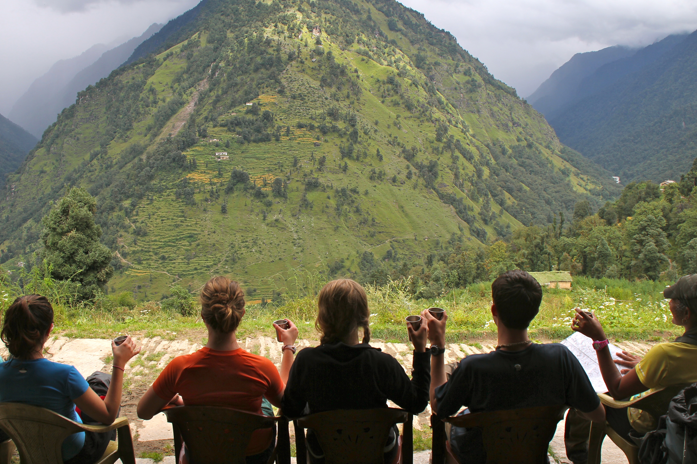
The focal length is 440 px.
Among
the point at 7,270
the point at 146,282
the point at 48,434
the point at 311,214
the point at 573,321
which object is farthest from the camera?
the point at 311,214

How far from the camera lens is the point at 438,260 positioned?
2452 inches

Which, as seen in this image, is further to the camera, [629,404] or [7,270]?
[7,270]

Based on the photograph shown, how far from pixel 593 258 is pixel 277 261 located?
41.6 m

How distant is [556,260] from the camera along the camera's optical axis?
38.9m

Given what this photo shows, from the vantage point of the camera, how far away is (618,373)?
2.18 metres

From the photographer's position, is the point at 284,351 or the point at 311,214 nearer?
the point at 284,351

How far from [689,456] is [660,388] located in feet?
1.37

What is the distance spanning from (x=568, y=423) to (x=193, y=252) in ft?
213

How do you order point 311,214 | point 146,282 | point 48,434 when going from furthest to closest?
point 311,214 > point 146,282 > point 48,434

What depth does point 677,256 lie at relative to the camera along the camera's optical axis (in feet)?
108

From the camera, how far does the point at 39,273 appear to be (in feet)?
21.5

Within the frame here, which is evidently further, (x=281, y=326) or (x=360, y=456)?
(x=281, y=326)

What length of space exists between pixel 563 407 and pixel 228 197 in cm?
7540

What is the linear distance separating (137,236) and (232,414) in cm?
7163

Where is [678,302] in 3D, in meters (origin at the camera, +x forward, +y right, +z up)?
(2.12, 1.56, -0.34)

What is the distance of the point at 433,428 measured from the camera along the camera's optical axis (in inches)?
78.9

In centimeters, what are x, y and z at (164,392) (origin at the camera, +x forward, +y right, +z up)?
(191, -82, -72)

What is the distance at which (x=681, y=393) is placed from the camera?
1829 millimetres

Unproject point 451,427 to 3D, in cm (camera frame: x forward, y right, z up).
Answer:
(217, 51, -97)

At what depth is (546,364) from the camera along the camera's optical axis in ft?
6.16

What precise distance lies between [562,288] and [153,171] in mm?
78891

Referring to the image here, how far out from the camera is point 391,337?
18.6 ft
